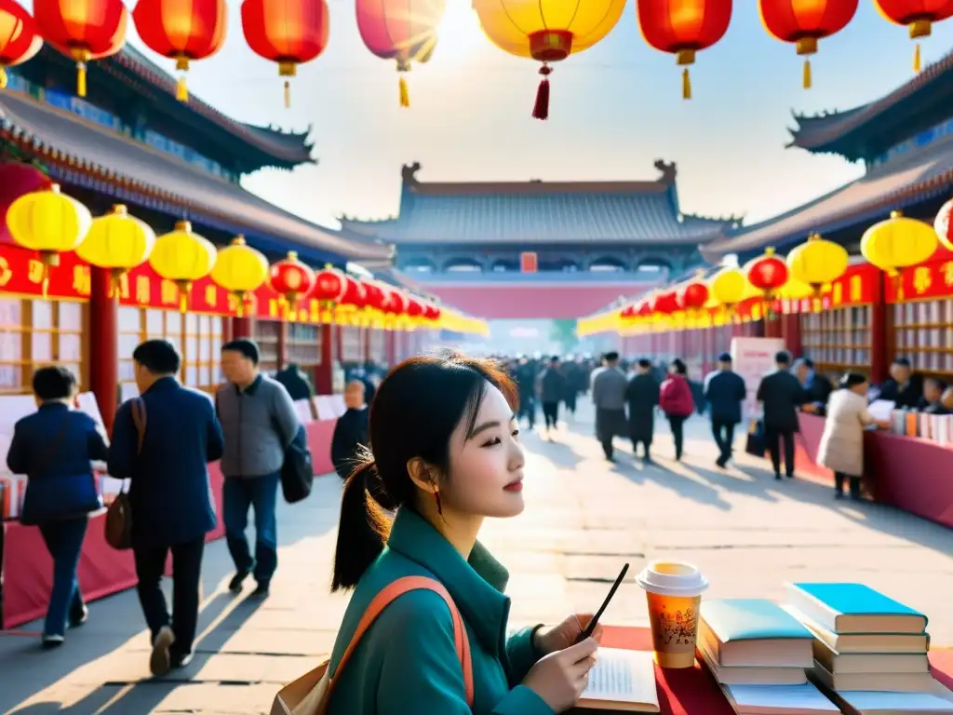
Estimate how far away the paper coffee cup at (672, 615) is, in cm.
149.2
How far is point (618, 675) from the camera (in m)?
1.38
